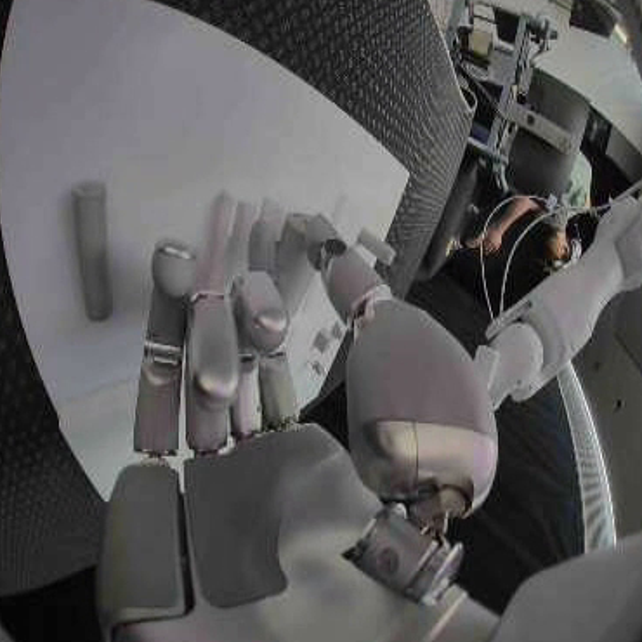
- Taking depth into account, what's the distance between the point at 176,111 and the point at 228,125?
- ~28 mm.
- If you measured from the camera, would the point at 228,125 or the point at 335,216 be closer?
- The point at 228,125.
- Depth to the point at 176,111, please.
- ~72 mm.
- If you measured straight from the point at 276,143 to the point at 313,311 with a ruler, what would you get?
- ~145 mm.
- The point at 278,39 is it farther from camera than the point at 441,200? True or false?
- False.
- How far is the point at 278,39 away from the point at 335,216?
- ~128 mm.
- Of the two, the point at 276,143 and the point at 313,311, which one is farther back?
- The point at 313,311.
